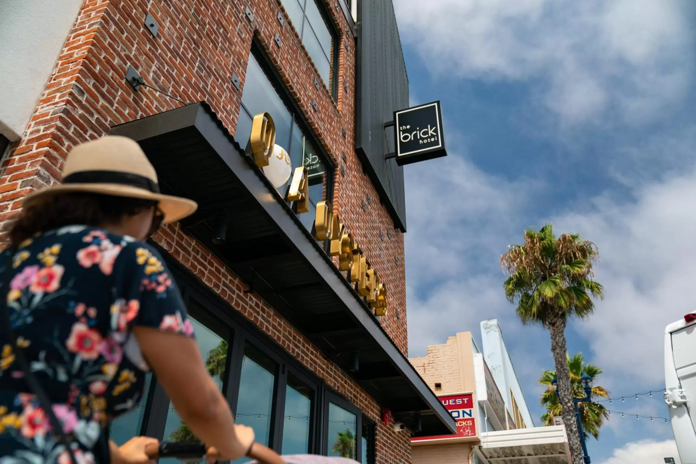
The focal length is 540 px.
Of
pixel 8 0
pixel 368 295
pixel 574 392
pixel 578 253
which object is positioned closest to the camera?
pixel 8 0

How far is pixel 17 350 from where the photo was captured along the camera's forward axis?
3.79ft

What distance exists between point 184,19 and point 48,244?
5.13m

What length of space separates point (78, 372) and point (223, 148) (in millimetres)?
3245

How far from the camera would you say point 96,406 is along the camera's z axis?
1227 millimetres

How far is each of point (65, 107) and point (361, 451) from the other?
6740 mm

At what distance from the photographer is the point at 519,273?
1988 cm

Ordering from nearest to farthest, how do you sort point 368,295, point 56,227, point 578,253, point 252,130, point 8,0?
point 56,227 < point 8,0 < point 252,130 < point 368,295 < point 578,253

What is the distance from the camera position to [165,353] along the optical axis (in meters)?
1.23

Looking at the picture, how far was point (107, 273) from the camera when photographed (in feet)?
4.17

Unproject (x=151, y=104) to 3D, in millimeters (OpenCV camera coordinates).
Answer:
(-1802, -1173, 4922)

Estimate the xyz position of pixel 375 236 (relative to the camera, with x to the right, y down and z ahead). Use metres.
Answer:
(0.60, 0.11, 11.53)

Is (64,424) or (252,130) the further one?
(252,130)

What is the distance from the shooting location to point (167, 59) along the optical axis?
531cm

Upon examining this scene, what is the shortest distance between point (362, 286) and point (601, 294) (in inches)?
534

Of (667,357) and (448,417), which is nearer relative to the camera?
(667,357)

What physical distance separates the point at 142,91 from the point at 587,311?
17791 millimetres

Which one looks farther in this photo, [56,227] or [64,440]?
[56,227]

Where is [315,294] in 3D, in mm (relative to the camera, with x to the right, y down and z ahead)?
(-378, 730, 6320)

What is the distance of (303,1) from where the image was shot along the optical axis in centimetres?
1030

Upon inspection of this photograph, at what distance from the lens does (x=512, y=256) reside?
795 inches

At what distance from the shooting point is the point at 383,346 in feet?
24.4

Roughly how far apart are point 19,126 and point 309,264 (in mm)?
2817
